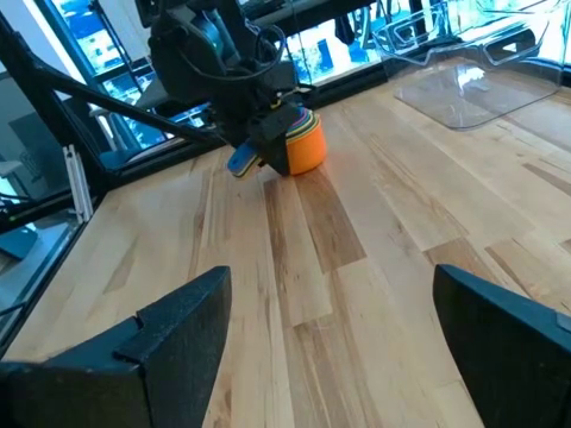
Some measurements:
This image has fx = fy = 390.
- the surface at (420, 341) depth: 26 cm
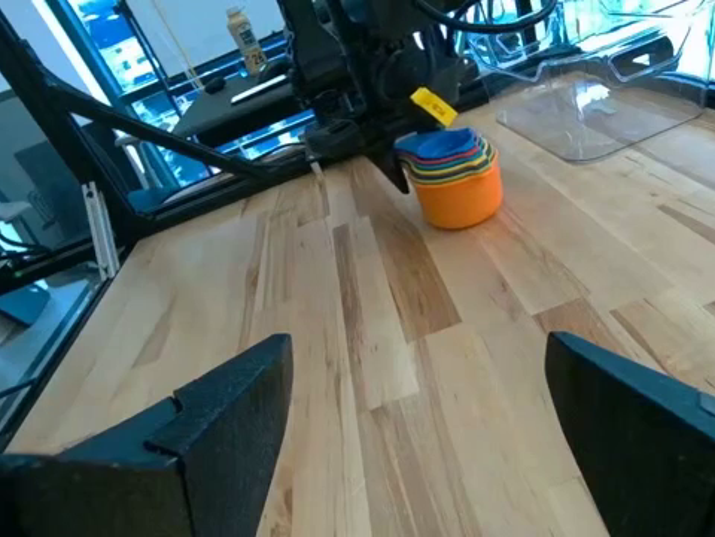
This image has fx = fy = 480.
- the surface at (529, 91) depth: 52 cm
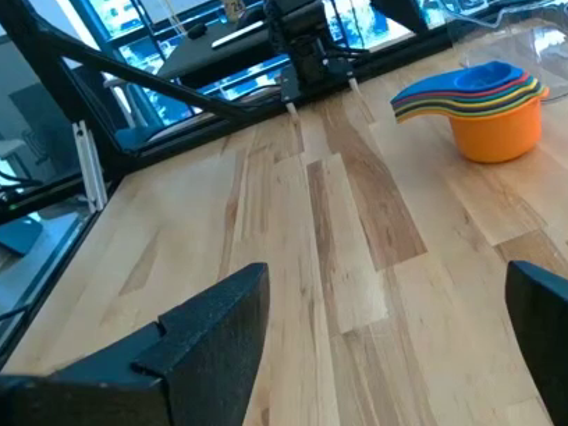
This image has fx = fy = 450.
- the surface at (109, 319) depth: 46 cm
